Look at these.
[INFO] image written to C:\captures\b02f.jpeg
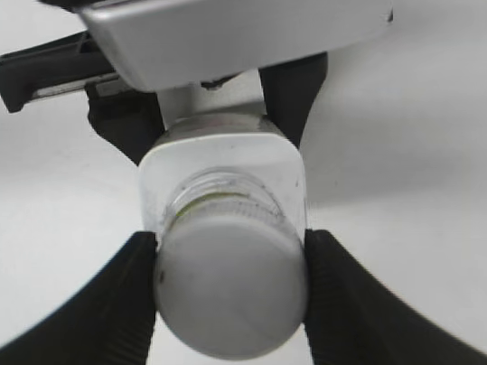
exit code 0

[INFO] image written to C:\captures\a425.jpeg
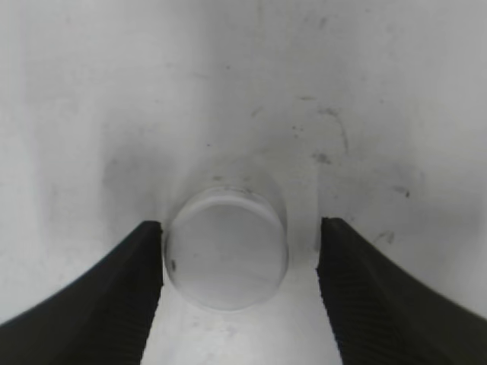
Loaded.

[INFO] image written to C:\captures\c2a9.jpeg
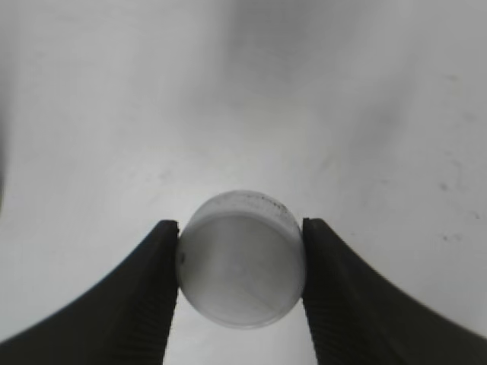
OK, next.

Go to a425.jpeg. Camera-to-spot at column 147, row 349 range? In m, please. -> 0.131 m
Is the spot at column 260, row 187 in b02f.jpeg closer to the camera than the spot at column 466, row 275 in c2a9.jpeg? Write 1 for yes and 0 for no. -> 1
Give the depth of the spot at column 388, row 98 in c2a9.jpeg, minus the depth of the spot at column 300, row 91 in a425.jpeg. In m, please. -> 0.086 m
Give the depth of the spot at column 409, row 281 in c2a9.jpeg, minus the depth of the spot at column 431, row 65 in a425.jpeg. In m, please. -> 0.116 m
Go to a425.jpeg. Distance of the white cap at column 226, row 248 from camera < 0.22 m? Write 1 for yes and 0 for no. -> 1
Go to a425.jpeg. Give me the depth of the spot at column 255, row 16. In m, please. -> 0.108 m
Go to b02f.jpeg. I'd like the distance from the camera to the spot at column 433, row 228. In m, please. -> 0.249 m
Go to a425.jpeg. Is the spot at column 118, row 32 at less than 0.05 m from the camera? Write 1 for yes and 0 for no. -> 0
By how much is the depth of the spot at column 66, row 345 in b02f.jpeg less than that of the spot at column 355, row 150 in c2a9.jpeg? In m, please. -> 0.134 m
